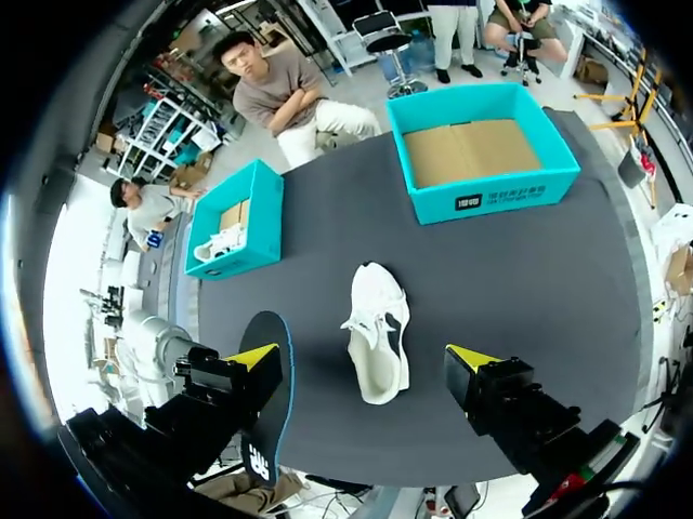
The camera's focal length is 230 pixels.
Q1. Based on this photo, what's the distance between the spot at pixel column 537, row 223 and the spot at pixel column 442, row 162? Give it in cm. No need to be exact. Tell me briefly.
A1. Around 28 cm.

Q2. Check: the spot at pixel column 356, row 267 nearer than 80 cm to camera?
A2. yep

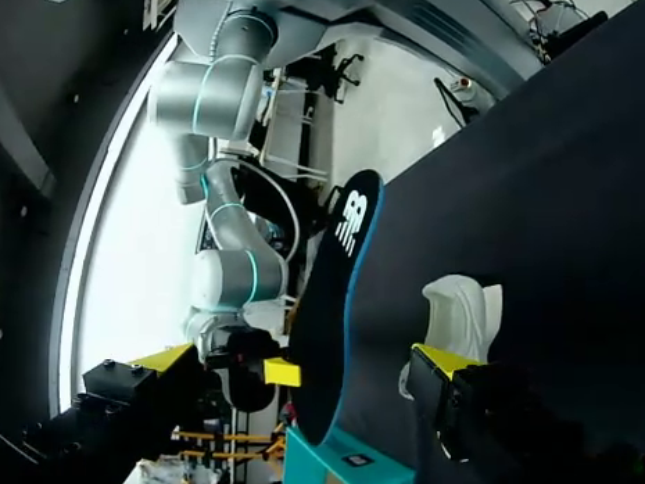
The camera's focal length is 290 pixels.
Q3. Based on this photo, what's the distance between the spot at pixel column 113, row 70 and the spot at pixel column 246, row 430? Give it in cm. No need to be exact. Tell me briefly.
A3. Around 488 cm.

Q4. Check: the spot at pixel column 246, row 430 nearer than 470 cm to camera?
A4. yep

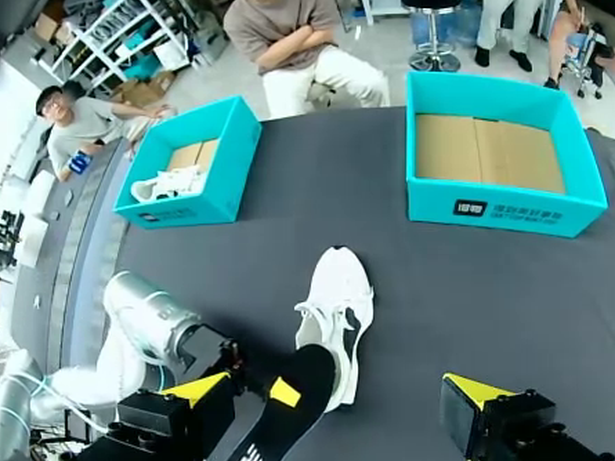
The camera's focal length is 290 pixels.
Q5. Based on this photo, what's the distance between the spot at pixel column 333, row 244 and the spot at pixel column 361, row 434? Give it in cm. No need to be exact. Tell me briefly.
A5. Around 37 cm.

Q6. Check: the spot at pixel column 344, row 113 nearer than 35 cm to camera?
A6. nope

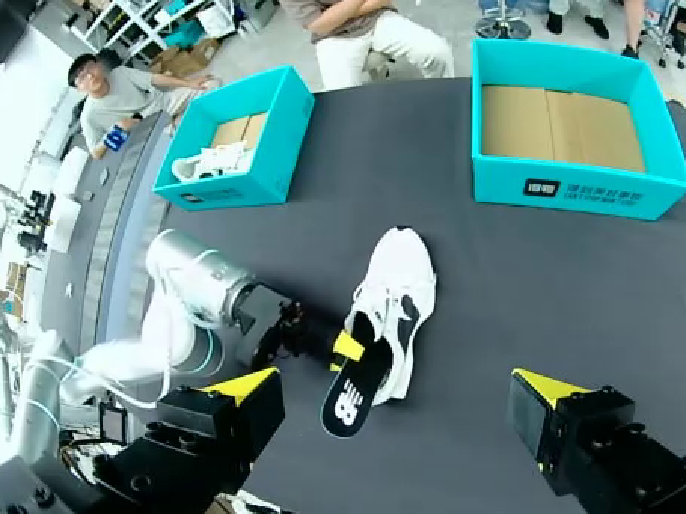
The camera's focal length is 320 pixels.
Q7. Based on this photo, what's the distance between the spot at pixel column 300, row 55 and the spot at pixel column 425, row 309? Give it in cm. No need to be exact. Tell me briefly.
A7. Around 242 cm.

Q8. Check: the spot at pixel column 523, row 106 nearer than 20 cm to camera?
A8. nope

